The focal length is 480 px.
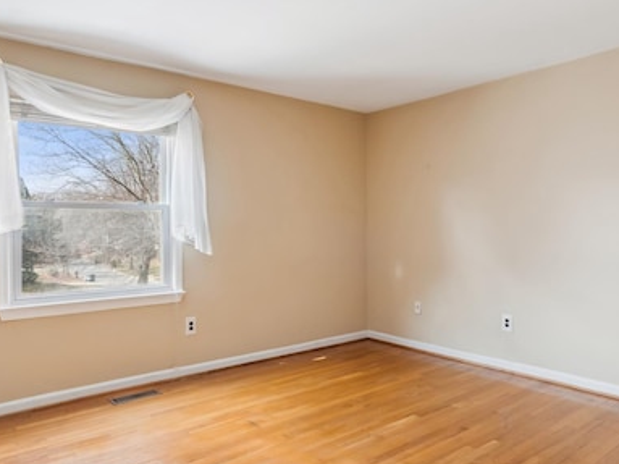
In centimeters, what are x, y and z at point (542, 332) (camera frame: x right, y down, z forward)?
(175, 75, 357)

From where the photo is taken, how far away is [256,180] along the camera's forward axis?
4.17 m

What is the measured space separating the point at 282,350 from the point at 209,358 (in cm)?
72

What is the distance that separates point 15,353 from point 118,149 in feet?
4.94

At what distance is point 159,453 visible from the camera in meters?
2.46

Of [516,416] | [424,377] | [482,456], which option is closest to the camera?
[482,456]

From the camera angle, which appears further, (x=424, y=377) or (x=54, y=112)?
(x=424, y=377)

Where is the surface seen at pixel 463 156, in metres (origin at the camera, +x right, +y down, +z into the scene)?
(1.32, -0.65, 4.11)

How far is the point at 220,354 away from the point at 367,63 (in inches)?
100

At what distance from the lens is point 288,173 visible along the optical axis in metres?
4.39

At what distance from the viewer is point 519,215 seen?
3.71 m

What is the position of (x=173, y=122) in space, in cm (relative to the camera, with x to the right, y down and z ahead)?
(-100, -81, 358)

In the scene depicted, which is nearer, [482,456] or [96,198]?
[482,456]

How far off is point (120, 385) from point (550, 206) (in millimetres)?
3383

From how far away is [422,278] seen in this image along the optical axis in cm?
445

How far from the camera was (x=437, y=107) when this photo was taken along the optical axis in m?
4.31

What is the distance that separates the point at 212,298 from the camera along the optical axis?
3906 mm

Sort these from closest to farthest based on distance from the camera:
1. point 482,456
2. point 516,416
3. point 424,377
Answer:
point 482,456 → point 516,416 → point 424,377

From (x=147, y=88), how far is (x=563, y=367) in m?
3.66

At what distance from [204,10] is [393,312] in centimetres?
324

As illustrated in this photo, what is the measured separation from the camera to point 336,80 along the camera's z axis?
3.88 metres

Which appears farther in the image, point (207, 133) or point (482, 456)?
point (207, 133)

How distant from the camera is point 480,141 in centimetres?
398
